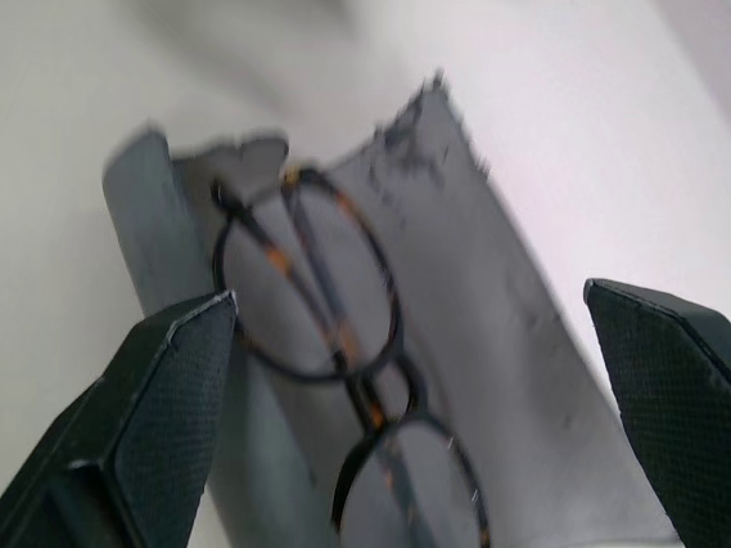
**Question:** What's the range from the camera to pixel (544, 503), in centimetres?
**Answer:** 16.6 cm.

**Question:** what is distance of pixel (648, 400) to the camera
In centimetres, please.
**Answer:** 8.1 cm.

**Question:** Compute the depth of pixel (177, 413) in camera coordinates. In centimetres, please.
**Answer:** 7.1 cm.

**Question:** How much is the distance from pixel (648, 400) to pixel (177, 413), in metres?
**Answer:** 0.072 m.

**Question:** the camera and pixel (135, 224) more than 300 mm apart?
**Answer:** Nope.

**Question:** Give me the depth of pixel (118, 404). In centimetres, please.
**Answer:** 6.1 cm.

